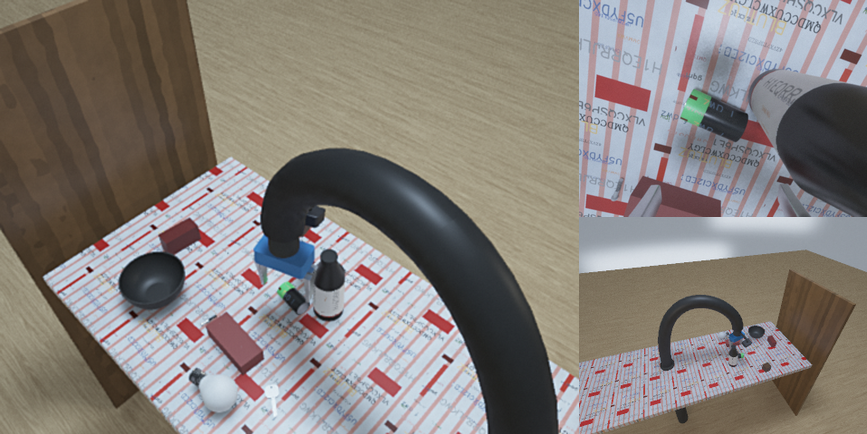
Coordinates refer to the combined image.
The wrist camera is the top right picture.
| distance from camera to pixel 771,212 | 230 millimeters |
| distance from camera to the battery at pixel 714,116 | 150 millimeters |
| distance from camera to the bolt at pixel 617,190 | 206 millimeters |
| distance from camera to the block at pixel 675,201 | 193 millimeters |
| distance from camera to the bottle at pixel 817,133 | 64 millimeters |
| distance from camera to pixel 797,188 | 218 millimeters |
